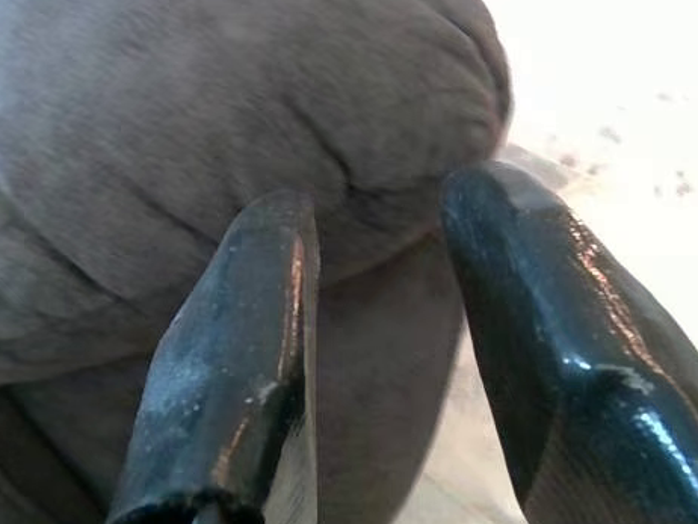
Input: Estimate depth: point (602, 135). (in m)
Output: about 0.980 metres
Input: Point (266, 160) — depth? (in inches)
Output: about 5.9 inches
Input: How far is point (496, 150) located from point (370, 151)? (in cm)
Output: about 4.5 centimetres
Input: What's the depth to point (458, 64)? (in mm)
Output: about 164 millimetres
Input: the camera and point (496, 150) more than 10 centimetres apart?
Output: yes
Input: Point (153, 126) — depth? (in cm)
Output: about 14.8 centimetres
